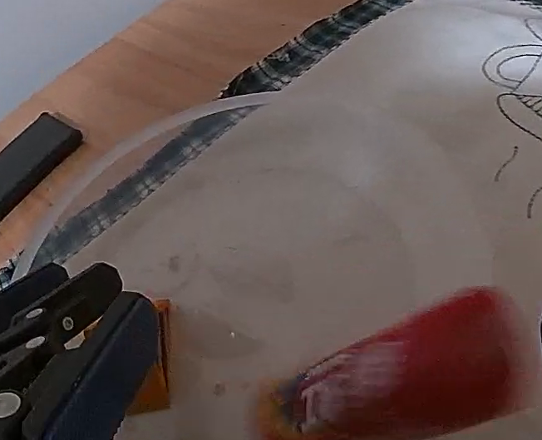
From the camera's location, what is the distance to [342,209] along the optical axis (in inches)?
9.83

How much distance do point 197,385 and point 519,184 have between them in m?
0.176

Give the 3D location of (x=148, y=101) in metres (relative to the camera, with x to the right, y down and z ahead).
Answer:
(-0.097, -0.089, 0.383)

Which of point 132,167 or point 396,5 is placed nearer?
point 132,167

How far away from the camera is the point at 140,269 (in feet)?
0.864

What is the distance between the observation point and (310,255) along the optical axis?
239 mm

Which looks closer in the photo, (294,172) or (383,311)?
(383,311)

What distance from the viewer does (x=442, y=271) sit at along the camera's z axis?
0.694 feet

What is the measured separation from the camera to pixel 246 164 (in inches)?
11.36

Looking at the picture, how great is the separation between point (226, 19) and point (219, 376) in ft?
1.096

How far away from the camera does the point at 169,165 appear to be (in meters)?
0.308

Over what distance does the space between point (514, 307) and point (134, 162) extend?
0.783ft

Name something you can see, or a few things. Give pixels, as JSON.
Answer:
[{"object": "clear plastic bowl", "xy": [150, 142]}, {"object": "orange box", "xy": [160, 358]}, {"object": "motion-blurred red box", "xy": [396, 375]}]

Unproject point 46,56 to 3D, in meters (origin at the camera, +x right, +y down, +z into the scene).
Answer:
(-0.243, -0.163, 0.487)

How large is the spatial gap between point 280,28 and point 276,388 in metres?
0.295

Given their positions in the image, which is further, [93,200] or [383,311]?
[93,200]

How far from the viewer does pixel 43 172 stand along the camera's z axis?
0.357 meters

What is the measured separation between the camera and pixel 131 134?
1.180 ft
